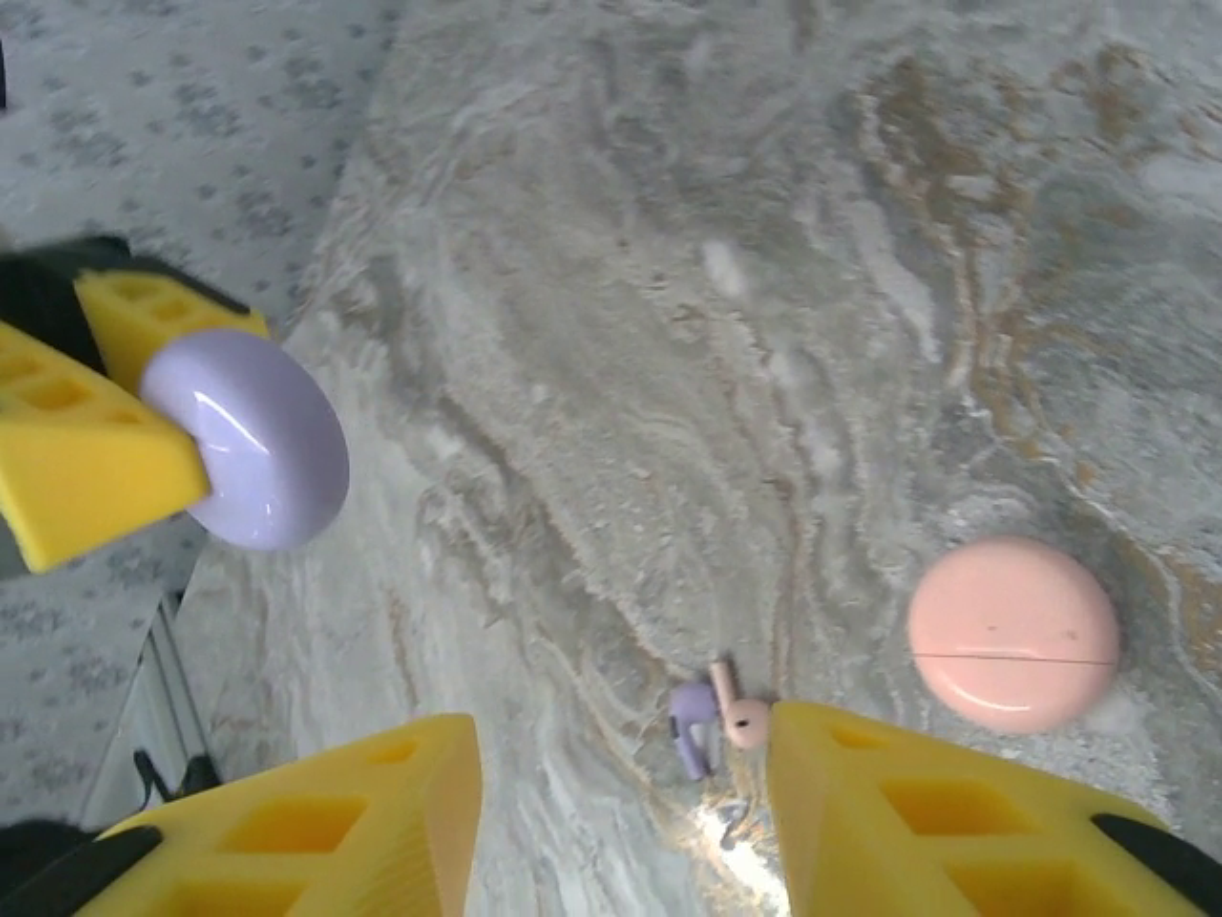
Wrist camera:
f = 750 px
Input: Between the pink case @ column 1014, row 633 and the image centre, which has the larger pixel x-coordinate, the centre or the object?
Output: the object
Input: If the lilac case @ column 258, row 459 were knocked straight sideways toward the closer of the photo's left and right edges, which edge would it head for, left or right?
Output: left
